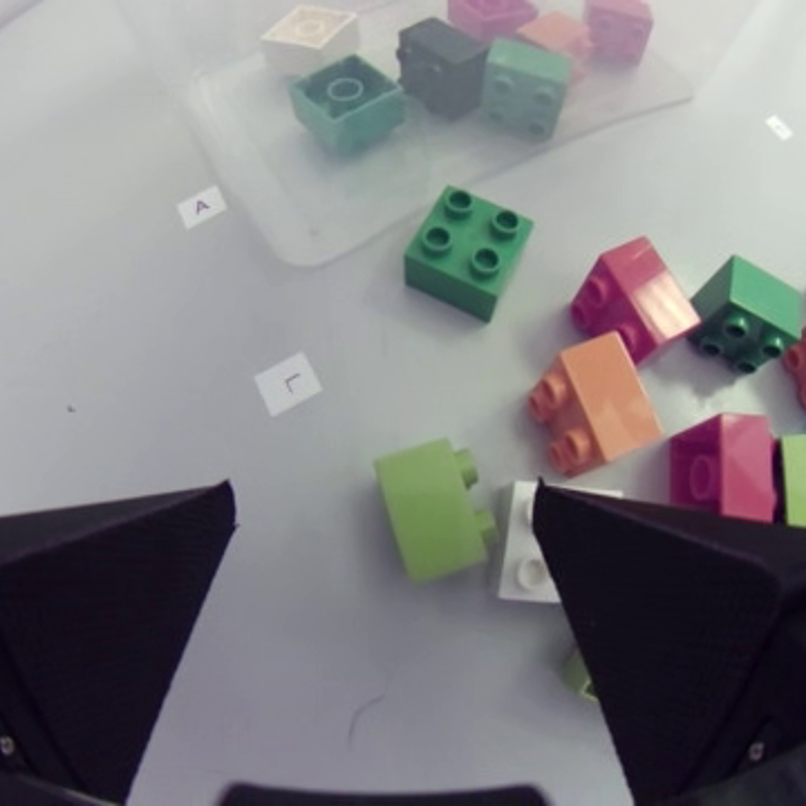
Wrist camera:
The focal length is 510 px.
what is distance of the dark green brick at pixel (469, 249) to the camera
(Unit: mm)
Roughly 151 millimeters.
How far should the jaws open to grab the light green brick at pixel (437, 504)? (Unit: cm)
Around 2.0 centimeters across.
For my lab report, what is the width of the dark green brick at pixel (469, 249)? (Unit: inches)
About 1.2 inches.
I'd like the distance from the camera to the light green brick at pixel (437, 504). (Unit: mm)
114 millimeters or so.
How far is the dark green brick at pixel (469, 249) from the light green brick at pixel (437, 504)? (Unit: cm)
7.8 centimeters
